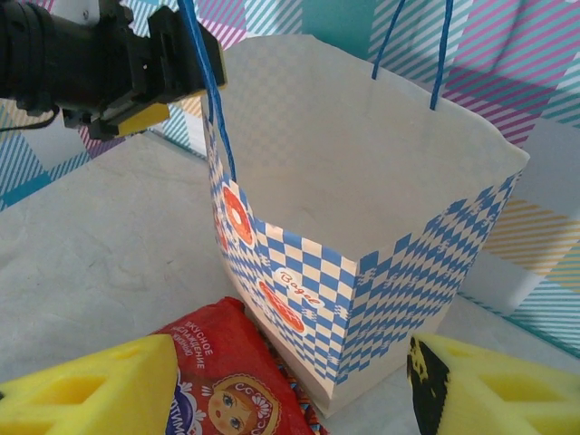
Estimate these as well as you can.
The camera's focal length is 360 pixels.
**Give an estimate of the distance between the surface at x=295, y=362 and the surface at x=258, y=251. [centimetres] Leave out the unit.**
14.6

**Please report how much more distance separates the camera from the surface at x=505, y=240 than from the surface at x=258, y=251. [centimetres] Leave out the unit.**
16.9

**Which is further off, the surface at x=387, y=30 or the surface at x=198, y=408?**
surface at x=387, y=30

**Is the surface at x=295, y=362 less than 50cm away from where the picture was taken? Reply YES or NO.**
YES

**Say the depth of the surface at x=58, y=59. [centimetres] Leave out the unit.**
21.3

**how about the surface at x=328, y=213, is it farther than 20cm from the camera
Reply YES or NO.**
YES

